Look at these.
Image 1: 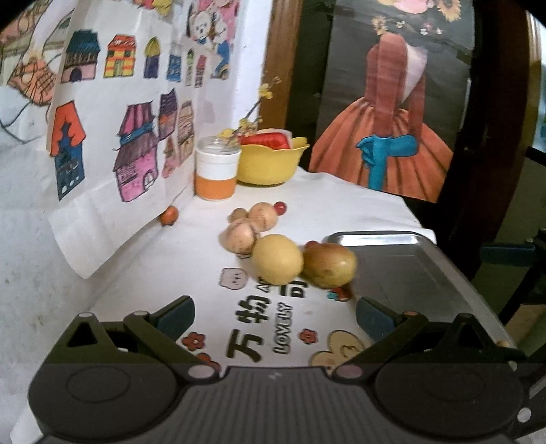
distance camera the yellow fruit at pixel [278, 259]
26.5cm.

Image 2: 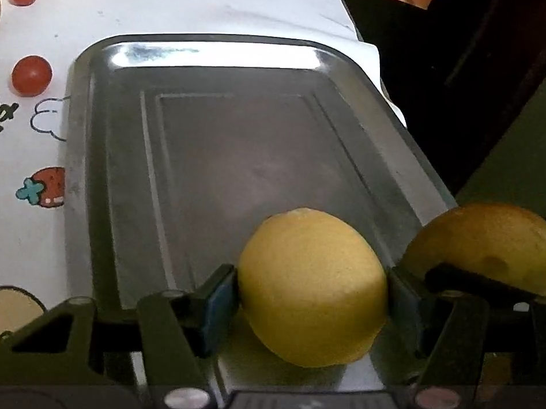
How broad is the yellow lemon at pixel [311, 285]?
5.1cm.

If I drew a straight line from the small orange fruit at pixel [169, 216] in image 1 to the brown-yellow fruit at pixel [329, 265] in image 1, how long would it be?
23.4cm.

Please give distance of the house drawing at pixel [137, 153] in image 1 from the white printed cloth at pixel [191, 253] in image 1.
14.4cm.

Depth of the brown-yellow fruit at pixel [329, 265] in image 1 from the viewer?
27.0cm.

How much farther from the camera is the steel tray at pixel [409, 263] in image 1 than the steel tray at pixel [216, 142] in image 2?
11.8cm.

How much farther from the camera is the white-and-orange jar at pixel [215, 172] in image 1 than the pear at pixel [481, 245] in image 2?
25.9cm.

